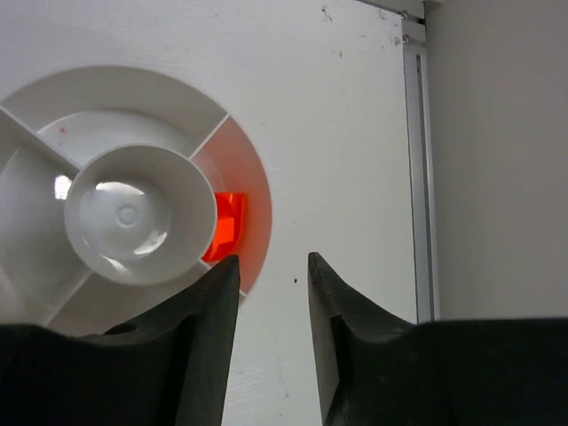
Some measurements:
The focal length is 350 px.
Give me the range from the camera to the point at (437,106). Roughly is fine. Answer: approx. 45 cm
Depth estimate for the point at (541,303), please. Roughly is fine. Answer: approx. 37 cm
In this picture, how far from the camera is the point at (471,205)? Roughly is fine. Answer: approx. 43 cm
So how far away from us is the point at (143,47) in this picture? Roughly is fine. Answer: approx. 26 cm
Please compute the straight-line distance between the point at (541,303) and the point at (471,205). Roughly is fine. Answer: approx. 13 cm
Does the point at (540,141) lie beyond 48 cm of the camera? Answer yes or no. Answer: no
